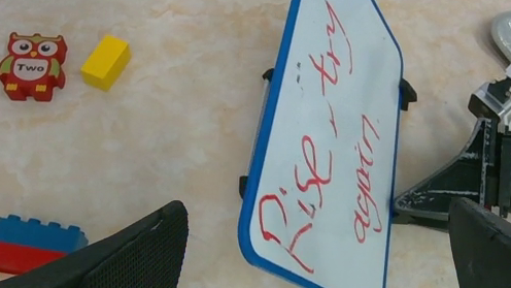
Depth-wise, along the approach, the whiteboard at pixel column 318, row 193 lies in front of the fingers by 9.7 centimeters.
